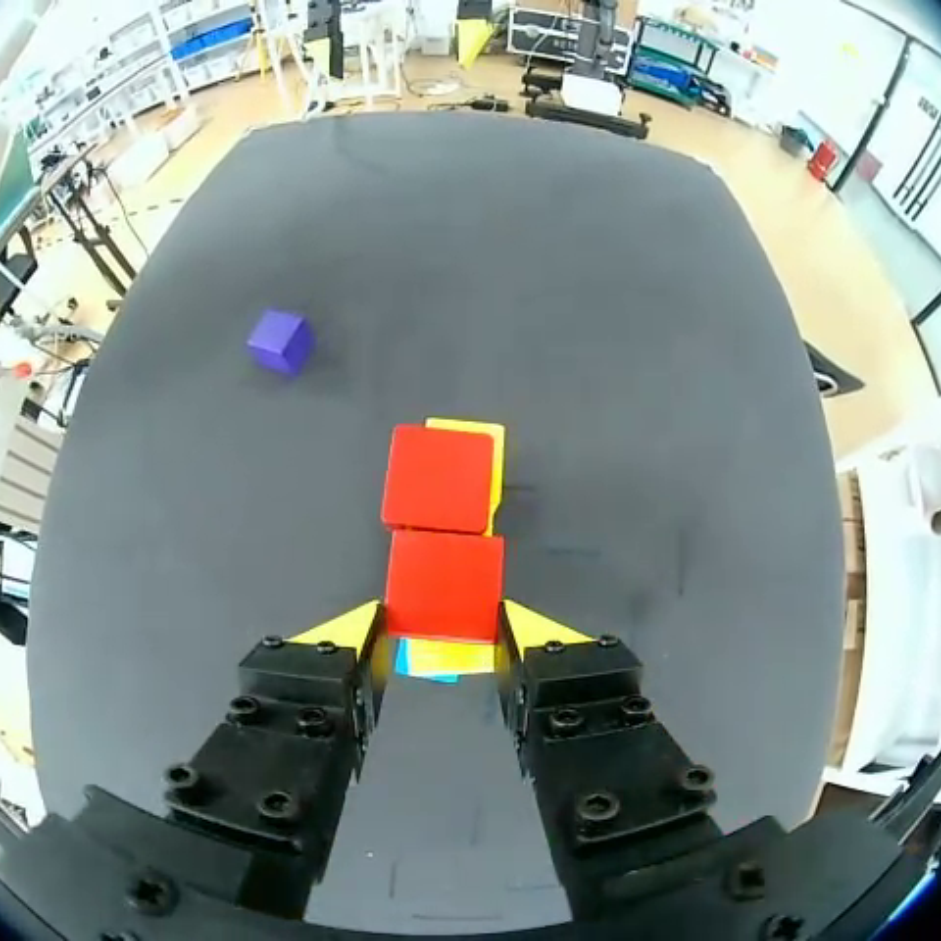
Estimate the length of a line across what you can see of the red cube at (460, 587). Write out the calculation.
Real span: about 3.2 cm
Edge pixels: (386, 581), (500, 591)
Apparent span = sqrt((500 - 386)^2 + (591 - 581)^2) = 114 px
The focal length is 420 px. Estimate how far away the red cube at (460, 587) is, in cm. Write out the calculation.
Distance from the camera = focal length * real span / apparent span = 420 * 3.2 / 114 = 11.8 cm
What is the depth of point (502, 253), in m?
0.305
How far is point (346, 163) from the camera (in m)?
0.358
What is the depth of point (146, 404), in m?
0.256
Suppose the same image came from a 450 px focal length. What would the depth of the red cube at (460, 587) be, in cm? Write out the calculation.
Distance from the camera = focal length * real span / apparent span = 450 * 3.2 / 114 = 12.6 cm
